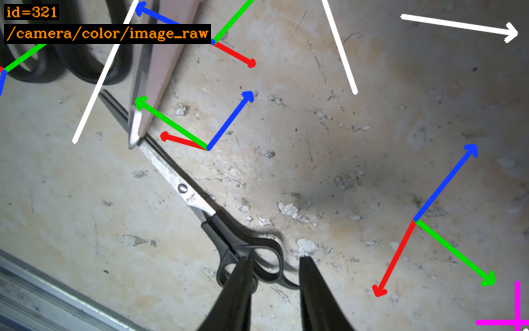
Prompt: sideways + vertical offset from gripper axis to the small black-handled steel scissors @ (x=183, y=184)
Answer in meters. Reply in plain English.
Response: 0.055 m left and 0.026 m up to line up with the small black-handled steel scissors @ (x=183, y=184).

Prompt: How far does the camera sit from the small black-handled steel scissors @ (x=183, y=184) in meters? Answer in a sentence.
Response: It's 0.114 m away.

